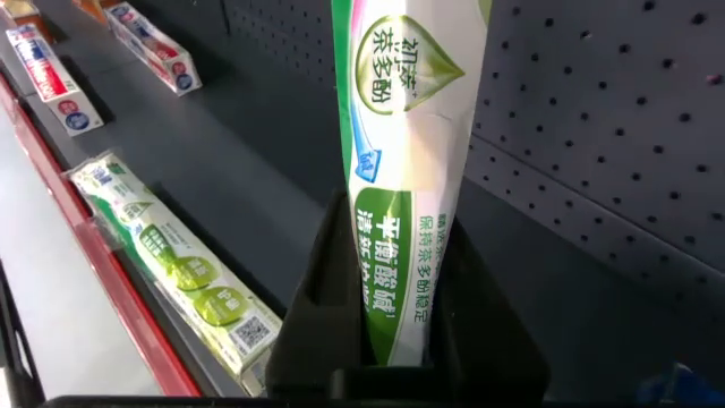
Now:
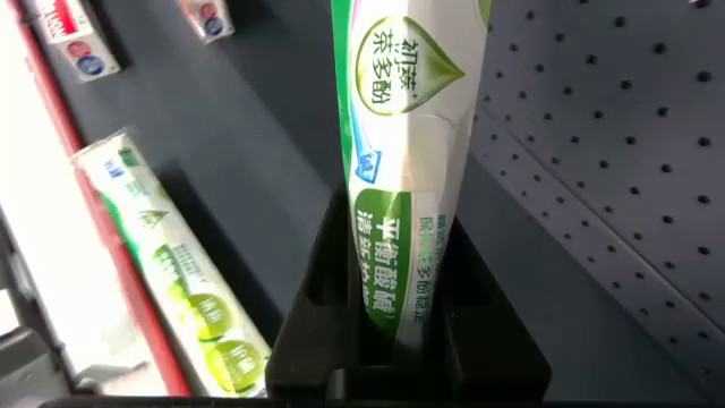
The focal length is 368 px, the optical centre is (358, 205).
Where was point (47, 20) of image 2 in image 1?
[39, 88]
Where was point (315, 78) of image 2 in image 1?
[276, 110]
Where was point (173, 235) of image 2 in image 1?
[159, 217]
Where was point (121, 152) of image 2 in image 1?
[109, 165]
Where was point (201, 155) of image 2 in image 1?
[180, 180]
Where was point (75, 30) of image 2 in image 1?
[64, 91]
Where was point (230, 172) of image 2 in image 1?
[208, 189]
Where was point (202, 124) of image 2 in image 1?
[179, 156]
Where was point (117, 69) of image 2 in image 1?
[101, 123]
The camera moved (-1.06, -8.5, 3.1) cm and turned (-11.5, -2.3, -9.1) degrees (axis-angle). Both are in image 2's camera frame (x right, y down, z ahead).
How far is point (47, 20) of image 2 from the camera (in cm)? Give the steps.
In image 1: (39, 88)
Lens distortion: small
With the camera's turn undone = (39, 88) rotated by (11.5, 2.3, 9.1) degrees = (63, -48)
Parallax in y = -48 - 20 = -68 px
Pixels from centre = -48 - 205 = -253 px
Depth = (focal length × move down - pixels from centre × move ahead) / parallax = (368 × (-8.5) - (-253) × 3.1) / (-68) = (-3128 - (-784.3)) / (-68) = -2343.7 / (-68) = 34.5 cm
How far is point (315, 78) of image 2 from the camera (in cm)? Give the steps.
In image 1: (276, 110)
Lens distortion: small
With the camera's turn undone = (276, 110) rotated by (11.5, 2.3, 9.1) degrees = (309, 15)
Parallax in y = 15 - 78 = -63 px
Pixels from centre = 15 - 205 = -190 px
Depth = (focal length × move down - pixels from centre × move ahead) / parallax = (368 × (-8.5) - (-190) × 3.1) / (-63) = (-3128 - (-589)) / (-63) = -2539 / (-63) = 40.3 cm
